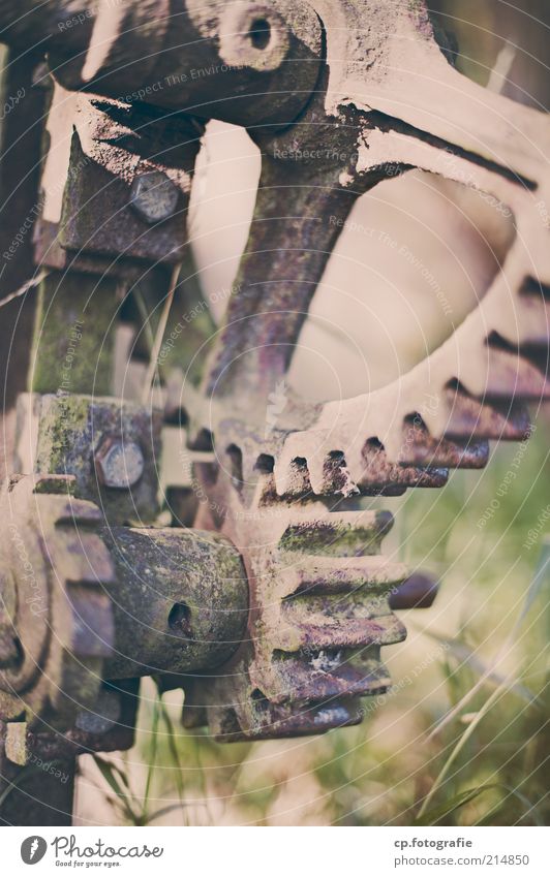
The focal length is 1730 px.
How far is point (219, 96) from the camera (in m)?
0.706
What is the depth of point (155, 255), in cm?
75.3
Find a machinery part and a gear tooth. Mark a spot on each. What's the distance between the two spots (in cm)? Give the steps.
Machinery part: at (307, 622), depth ≈ 72.9 cm
Gear tooth: at (280, 719), depth ≈ 74.1 cm
Gap across the image ≈ 4.4 cm
Depth gap = 74.1 - 72.9 = 1.2 cm
Distance = √(gap across the image² + depth gap²) = √(4.4² + 1.2²) = 4.6 cm
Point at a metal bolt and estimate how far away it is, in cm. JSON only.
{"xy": [154, 196], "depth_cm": 73.7}
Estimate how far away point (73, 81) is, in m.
0.701
